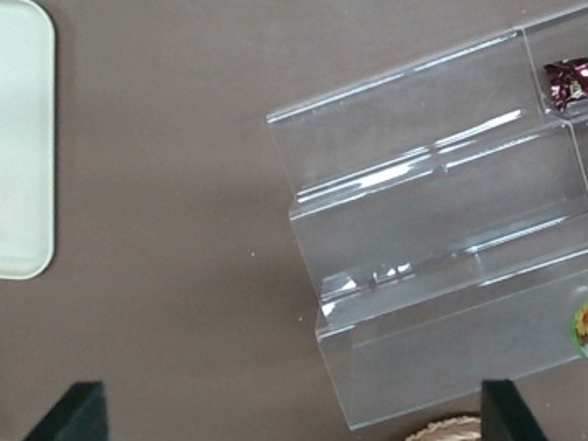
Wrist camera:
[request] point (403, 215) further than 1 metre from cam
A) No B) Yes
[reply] A
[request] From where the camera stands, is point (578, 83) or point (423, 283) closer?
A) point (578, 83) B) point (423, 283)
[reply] A
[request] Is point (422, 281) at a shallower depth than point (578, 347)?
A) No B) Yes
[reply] A
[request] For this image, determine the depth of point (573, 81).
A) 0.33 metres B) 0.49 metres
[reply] B
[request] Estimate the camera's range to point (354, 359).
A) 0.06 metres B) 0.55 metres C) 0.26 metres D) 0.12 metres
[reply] B
